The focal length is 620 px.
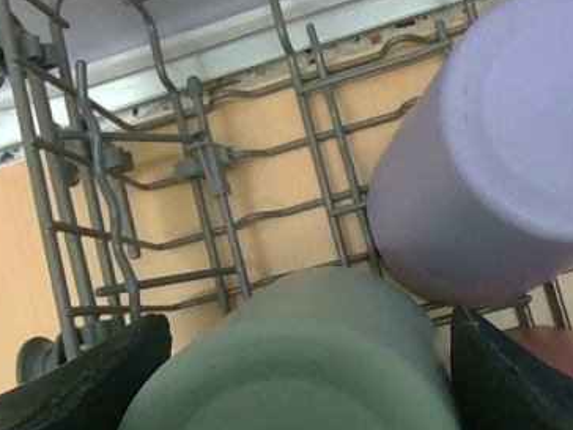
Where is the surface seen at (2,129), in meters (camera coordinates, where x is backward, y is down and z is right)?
(-0.321, -0.042, -0.141)

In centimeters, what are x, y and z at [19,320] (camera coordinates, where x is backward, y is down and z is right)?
(-30.0, 5.0, -12.6)

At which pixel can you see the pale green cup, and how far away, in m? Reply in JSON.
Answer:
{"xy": [282, 416], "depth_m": 0.088}

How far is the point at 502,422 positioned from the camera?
91 mm

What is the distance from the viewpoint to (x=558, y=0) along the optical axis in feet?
0.453

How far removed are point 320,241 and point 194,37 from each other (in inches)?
4.51

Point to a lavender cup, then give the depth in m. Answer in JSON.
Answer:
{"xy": [542, 148], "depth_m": 0.135}

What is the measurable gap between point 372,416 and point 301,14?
0.787 feet

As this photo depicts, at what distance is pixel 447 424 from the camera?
0.288 ft

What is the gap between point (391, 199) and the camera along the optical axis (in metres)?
0.210

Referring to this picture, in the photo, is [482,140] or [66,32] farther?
[66,32]

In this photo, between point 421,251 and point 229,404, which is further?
point 421,251

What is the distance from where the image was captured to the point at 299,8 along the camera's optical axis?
0.963ft

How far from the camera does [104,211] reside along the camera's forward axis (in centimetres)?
28.0

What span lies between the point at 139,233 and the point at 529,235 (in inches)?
7.86

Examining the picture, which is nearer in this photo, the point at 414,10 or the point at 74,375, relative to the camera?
the point at 74,375

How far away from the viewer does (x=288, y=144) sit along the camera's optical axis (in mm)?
287

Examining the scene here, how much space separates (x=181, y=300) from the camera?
11.30 inches

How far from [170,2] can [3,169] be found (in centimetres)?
11.6
